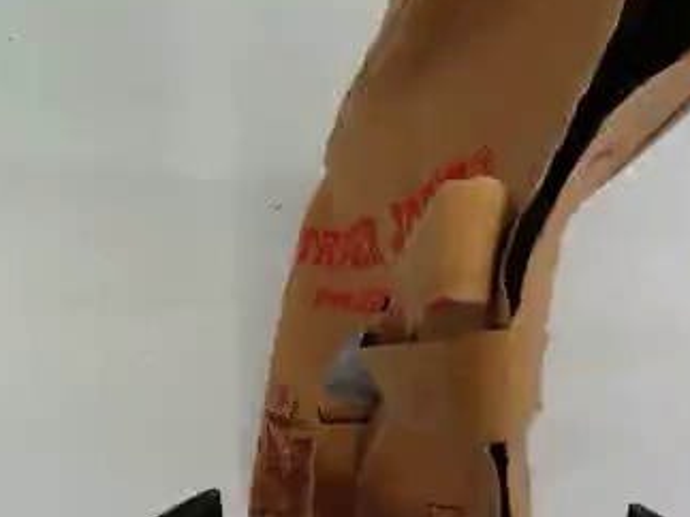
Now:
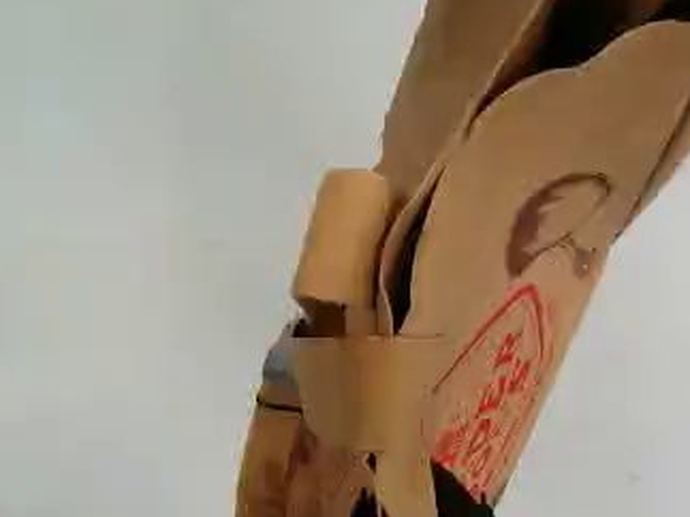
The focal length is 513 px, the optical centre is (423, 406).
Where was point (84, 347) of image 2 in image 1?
out of view
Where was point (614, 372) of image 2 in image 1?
out of view
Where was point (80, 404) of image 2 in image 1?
out of view
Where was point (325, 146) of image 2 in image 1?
[268, 142]
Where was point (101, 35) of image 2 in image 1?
out of view
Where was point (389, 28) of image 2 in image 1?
out of view
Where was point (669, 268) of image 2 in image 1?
out of view
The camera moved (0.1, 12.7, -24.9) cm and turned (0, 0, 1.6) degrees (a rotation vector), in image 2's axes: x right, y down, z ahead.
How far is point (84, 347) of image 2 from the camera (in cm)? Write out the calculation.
Same point in image 1: out of view, so can't triangulate
Depth by eye ≈ 59.7 cm
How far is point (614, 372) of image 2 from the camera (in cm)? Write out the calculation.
Same point in image 1: out of view, so can't triangulate
Depth by eye ≈ 73.2 cm
